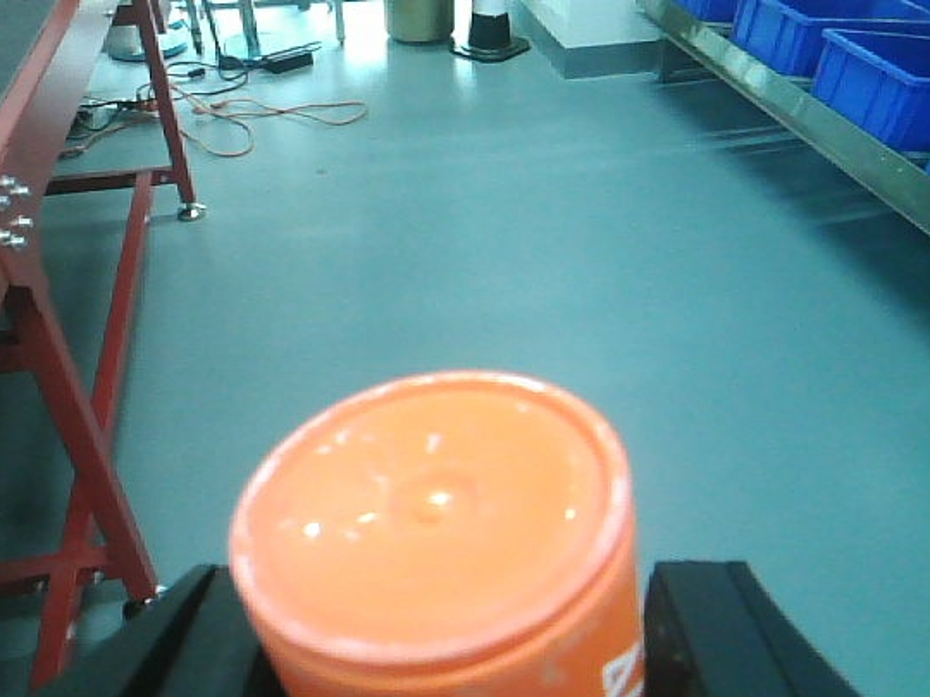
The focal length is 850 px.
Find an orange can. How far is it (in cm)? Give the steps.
Position in the image: (445, 570)
Edge pixels: (250, 617), (640, 592)
Span in the image = √((640 − 250)² + (617 − 592)²) = 391 px
Physical span ≈ 4.4 cm
Depth = focal length × physical span / span in the image = 850 × 4.4 / 391 = 9.6 cm
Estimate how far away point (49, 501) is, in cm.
157.5
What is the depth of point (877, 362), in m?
1.855
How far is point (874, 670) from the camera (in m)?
1.315
